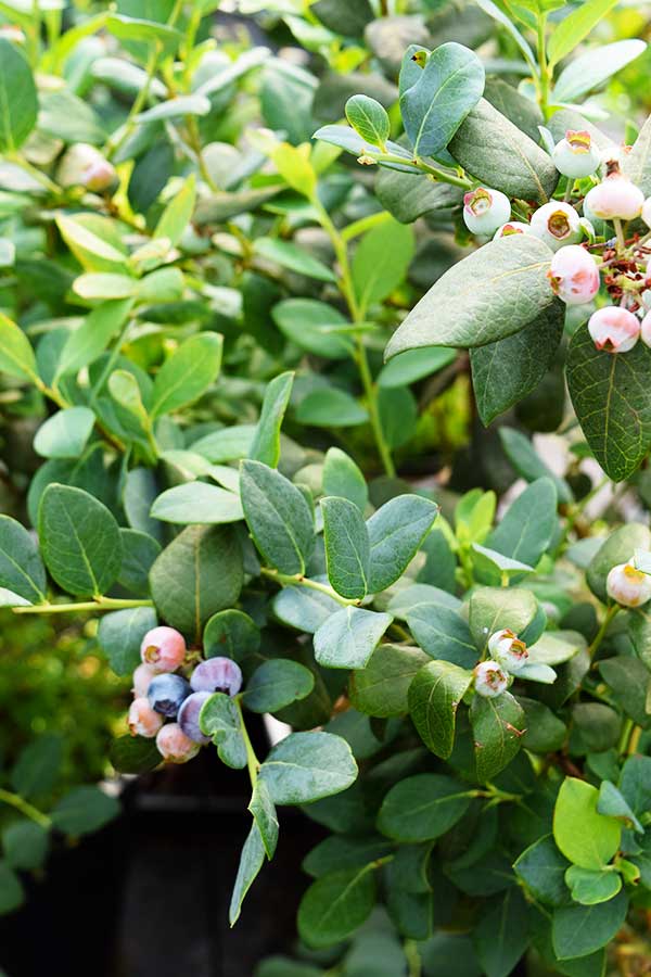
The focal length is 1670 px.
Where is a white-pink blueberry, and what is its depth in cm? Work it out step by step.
Pixel: (574, 275)
Edges: (566, 244), (581, 304)
Span in the image = √((581 − 566)² + (304 − 244)²) = 62 px
Physical span ≈ 1.4 cm
Depth = focal length × physical span ÷ span in the image = 1670 × 1.4 ÷ 62 = 37.7 cm
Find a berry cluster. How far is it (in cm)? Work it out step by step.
Pixel: (176, 693)
Edges: (167, 760), (181, 634)
Span in the image = √((181 − 167)² + (760 − 634)²) = 127 px
Physical span ≈ 3.5 cm
Depth = focal length × physical span ÷ span in the image = 1670 × 3.5 ÷ 127 = 46.0 cm
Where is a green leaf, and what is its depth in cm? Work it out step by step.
Pixel: (481, 297)
Edges: (385, 354), (550, 256)
Span in the image = √((550 − 385)² + (354 − 256)²) = 192 px
Physical span ≈ 4.5 cm
Depth = focal length × physical span ÷ span in the image = 1670 × 4.5 ÷ 192 = 39.1 cm
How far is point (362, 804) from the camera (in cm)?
54.9
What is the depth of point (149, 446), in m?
0.54
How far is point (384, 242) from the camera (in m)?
0.59
